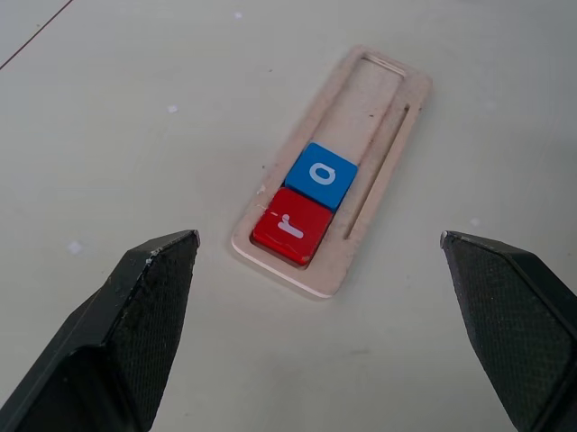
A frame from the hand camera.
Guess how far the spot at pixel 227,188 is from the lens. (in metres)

The spot at pixel 227,188 sits about 0.190 m away.

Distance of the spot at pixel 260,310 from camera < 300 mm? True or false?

True

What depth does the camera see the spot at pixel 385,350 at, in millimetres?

Roughly 165 mm.

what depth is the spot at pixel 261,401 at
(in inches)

5.9 in.

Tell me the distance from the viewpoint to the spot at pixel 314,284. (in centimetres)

About 17.2 cm from the camera.

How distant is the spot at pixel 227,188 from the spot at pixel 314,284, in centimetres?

About 6.8 cm, straight-line.

